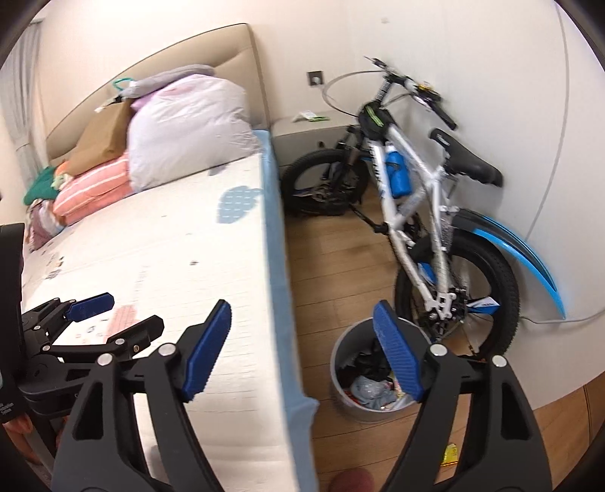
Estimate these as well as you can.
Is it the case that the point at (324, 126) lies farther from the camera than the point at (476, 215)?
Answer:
yes
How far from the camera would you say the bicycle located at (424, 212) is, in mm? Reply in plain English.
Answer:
653 mm.
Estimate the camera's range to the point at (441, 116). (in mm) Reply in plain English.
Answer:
It's 498 mm away.
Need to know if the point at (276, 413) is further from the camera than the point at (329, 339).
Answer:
no
